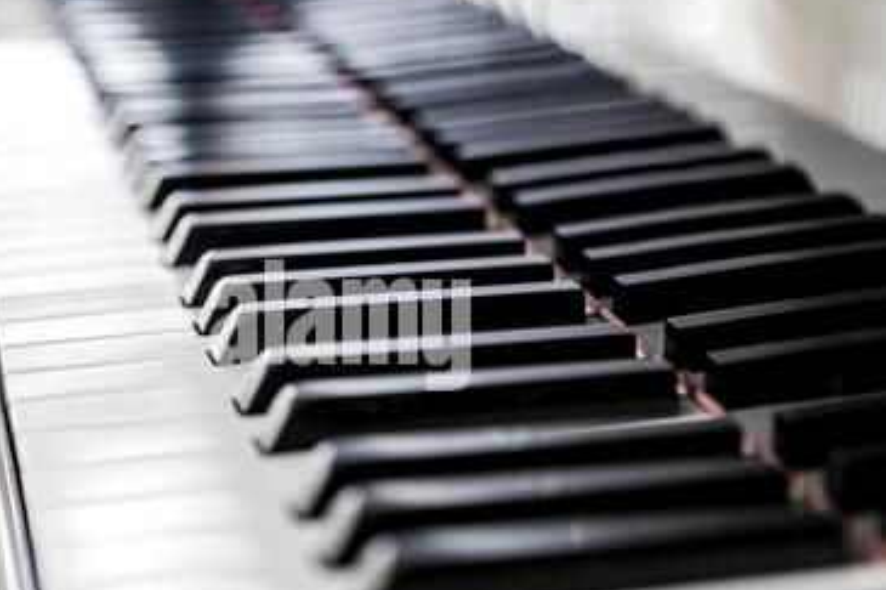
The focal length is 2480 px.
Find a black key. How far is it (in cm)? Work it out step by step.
Pixel: (591, 554)
Opposite edges: (372, 579), (838, 530)
Size in pixels = sqrt((838 - 372)**2 + (579 - 530)**2) = 469 px
Physical size ~ 8.7 cm
Depth = focal length * physical size / size in pixels = 2480 * 8.7 / 469 = 46.0 cm
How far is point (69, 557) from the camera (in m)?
0.48
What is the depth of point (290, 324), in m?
0.57
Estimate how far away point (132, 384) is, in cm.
56.2
